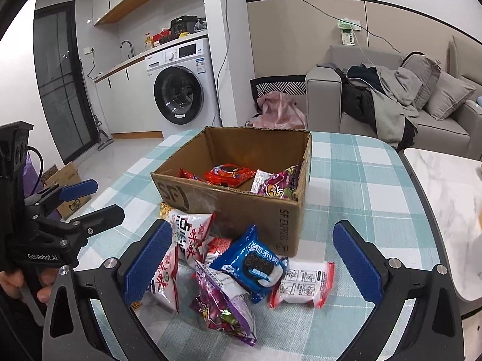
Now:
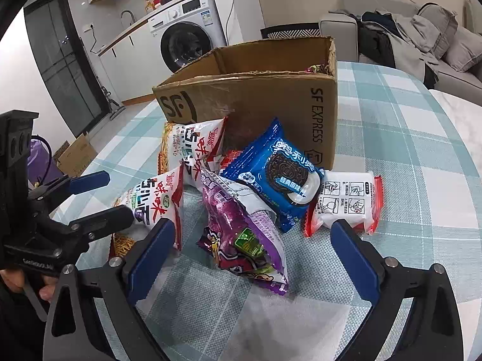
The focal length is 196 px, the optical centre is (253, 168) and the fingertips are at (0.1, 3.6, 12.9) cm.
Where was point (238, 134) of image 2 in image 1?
[222, 224]
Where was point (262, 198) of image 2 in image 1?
[239, 283]
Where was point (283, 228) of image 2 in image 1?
[254, 300]
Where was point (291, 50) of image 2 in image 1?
[273, 141]
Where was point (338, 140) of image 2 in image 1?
[306, 227]
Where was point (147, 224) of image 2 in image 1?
[153, 293]
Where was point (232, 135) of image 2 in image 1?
[217, 224]
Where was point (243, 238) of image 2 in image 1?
[225, 314]
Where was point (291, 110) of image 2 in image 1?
[264, 219]
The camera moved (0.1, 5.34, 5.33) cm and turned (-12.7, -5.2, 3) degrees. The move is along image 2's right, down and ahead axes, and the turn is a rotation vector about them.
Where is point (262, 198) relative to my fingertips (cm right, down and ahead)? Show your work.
In image 1: (239, 283)
Lens distortion: too large to triangulate
Depth by eye ≈ 14.0 cm
Right of the camera = (x - centre x) * depth / focal length = (262 - 253) * 14.0 / 196 = 0.6 cm
Down from the camera = (y - centre y) * depth / focal length = (198 - 168) * 14.0 / 196 = 2.1 cm
From the fingertips = (right, down, depth) - fingertips = (0.6, 2.1, 14.0) - (0.1, 3.6, 12.9) = (0.5, -1.5, 1.1) cm
If I closed now, would that point be between the fingertips? maybe
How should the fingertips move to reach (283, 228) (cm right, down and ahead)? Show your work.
In image 1: (254, 300)
Lens distortion: too large to triangulate
Depth by eye ≈ 15.1 cm
Right of the camera ≈ 2.4 cm
Down from the camera ≈ 4.9 cm
From the fingertips = (right, down, depth) - fingertips = (2.4, 4.9, 15.1) - (0.1, 3.6, 12.9) = (2.3, 1.3, 2.2) cm
If I closed now, would that point be between the fingertips? no
